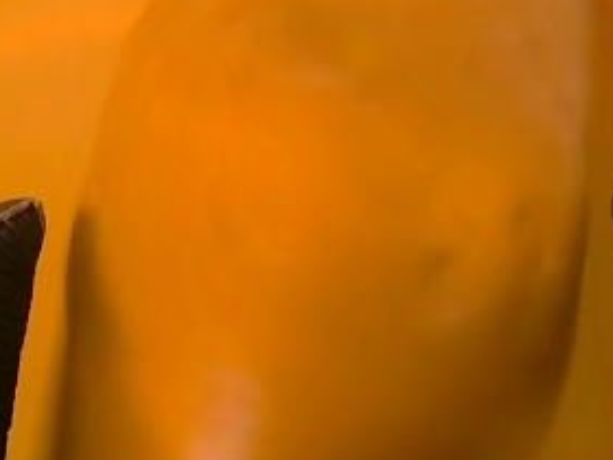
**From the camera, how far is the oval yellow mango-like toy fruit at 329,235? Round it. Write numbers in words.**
Eight centimetres.

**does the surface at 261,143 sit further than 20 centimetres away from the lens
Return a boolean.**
False

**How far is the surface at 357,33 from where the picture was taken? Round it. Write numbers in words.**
Eight centimetres.

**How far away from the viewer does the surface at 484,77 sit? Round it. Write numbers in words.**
Eight centimetres.

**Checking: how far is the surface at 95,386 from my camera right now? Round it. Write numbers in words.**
Nine centimetres.

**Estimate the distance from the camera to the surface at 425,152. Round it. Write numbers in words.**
Eight centimetres.

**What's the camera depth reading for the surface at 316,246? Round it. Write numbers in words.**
Eight centimetres.

